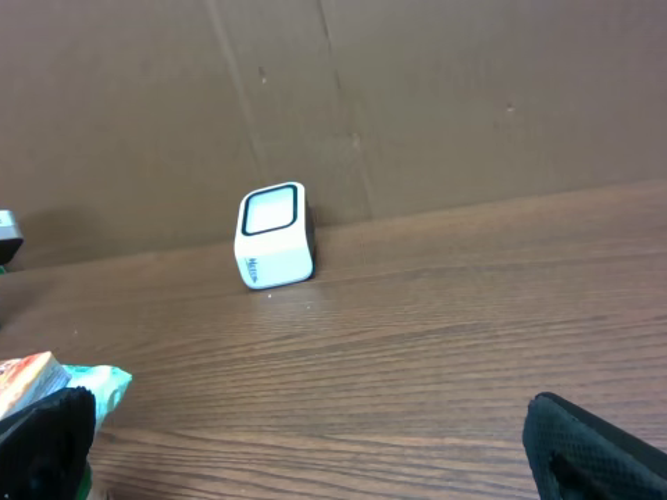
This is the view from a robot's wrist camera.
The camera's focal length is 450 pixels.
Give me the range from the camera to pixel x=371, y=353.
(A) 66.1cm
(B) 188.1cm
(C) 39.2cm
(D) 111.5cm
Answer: C
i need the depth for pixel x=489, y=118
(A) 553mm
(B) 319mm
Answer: A
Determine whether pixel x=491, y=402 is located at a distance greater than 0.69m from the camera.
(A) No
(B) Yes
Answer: A
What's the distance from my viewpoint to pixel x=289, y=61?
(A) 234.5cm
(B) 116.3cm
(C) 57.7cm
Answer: C
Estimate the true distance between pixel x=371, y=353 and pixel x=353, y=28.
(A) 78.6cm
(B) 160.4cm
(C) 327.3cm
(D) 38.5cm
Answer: D
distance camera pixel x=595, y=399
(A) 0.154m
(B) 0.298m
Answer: B
